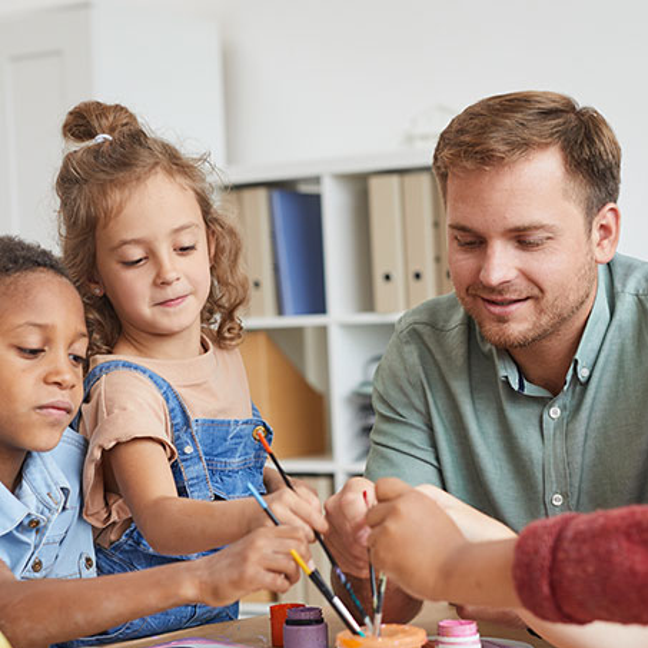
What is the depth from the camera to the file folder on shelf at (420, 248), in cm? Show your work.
Opposite edges: (419, 171), (425, 301)
Actual size parallel to the image plane ≈ 34.0 cm
Apparent size = √((425 − 419)² + (301 − 171)²) = 130 px
Focal length ≈ 1200 px
Depth = focal length × actual size ÷ apparent size = 1200 × 34.0 ÷ 130 = 313.8 cm
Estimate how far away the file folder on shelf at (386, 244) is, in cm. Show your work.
Opposite edges: (384, 173), (391, 313)
Actual size parallel to the image plane ≈ 37.3 cm
Apparent size = √((391 − 384)² + (313 − 173)²) = 140 px
Depth = focal length × actual size ÷ apparent size = 1200 × 37.3 ÷ 140 = 319.7 cm
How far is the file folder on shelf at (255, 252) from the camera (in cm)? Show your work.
Opposite edges: (245, 188), (255, 318)
Actual size parallel to the image plane ≈ 36.4 cm
Apparent size = √((255 − 245)² + (318 − 188)²) = 130 px
Depth = focal length × actual size ÷ apparent size = 1200 × 36.4 ÷ 130 = 336.0 cm
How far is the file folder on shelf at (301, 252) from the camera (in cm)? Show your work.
Opposite edges: (294, 189), (301, 315)
Actual size parallel to the image plane ≈ 35.4 cm
Apparent size = √((301 − 294)² + (315 − 189)²) = 126 px
Depth = focal length × actual size ÷ apparent size = 1200 × 35.4 ÷ 126 = 337.1 cm
